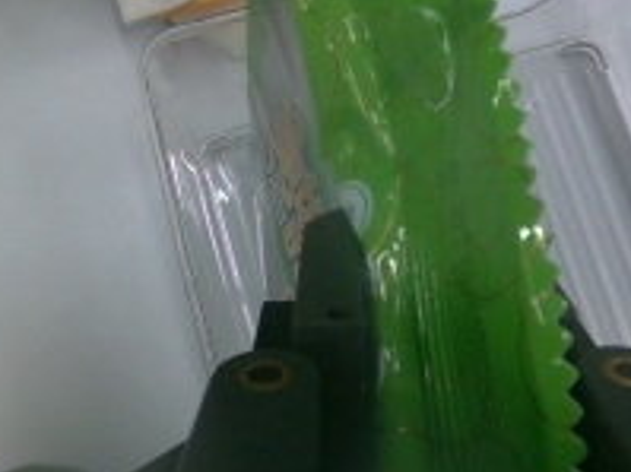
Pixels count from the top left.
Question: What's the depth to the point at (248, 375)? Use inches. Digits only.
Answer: 3.0

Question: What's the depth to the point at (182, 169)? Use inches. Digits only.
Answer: 9.4

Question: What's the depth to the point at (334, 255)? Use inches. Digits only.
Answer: 3.6

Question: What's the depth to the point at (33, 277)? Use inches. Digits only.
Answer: 9.1

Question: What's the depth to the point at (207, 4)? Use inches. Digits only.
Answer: 8.8

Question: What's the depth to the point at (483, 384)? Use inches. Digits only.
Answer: 2.9

